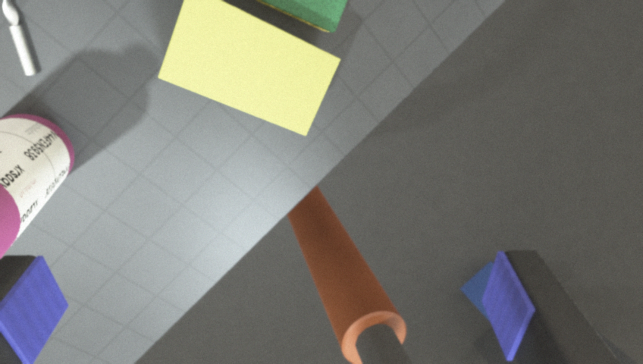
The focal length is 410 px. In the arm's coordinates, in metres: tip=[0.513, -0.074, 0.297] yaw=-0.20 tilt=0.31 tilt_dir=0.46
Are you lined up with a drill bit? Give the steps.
Drill bit: pixel (19, 39)
Where the gripper would land: (225, 91)
Gap right in the picture ≈ -0.151 m
Gap up in the picture ≈ 0.035 m
Picture right, in the arm's axes = (cos(yaw), sin(yaw)) = (cos(-0.20), sin(-0.20)) = (0.980, -0.199)
Picture up, in the arm's axes = (-sin(yaw), cos(yaw)) = (0.199, 0.980)
Move = gap right × picture right + gap up × picture up = -0.151 × (0.980, -0.199) + 0.035 × (0.199, 0.980) = (-0.141, 0.064) m
Target = tip + move = (0.513, -0.074) + (-0.141, 0.064) = (0.372, -0.010) m
Distance to move = √((-0.141)² + 0.064²) = 0.155 m
Lined up (within 0.02 m)? 0.155 ≥ 0.02, so no
